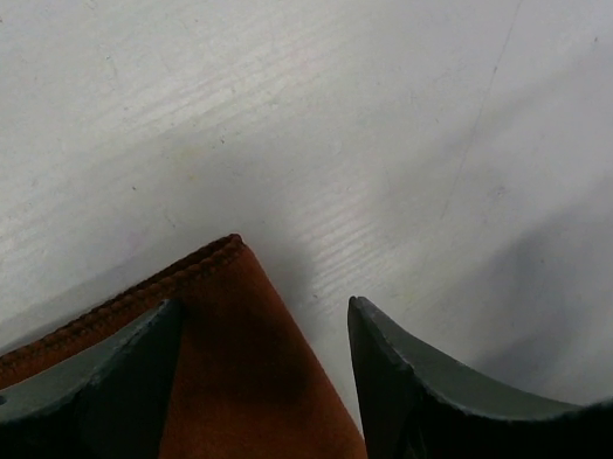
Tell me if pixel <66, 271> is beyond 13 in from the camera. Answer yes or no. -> No
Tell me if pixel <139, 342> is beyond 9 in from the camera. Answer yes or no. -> No
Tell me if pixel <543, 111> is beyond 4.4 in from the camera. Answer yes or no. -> Yes
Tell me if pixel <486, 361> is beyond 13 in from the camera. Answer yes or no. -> No
